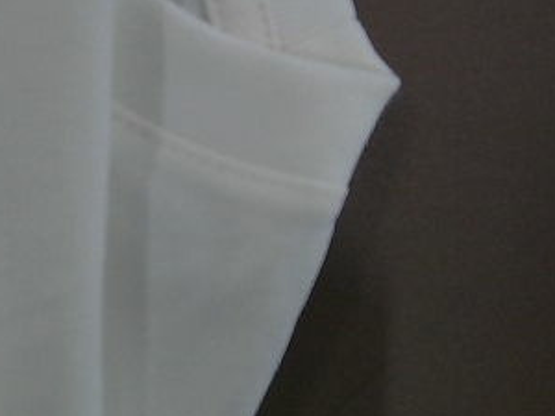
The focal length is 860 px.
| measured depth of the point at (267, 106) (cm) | 14.7 |
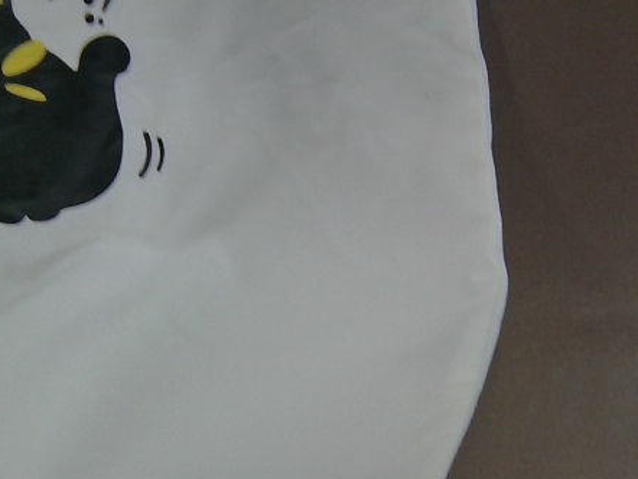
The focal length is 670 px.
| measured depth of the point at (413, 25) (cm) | 27.5 |
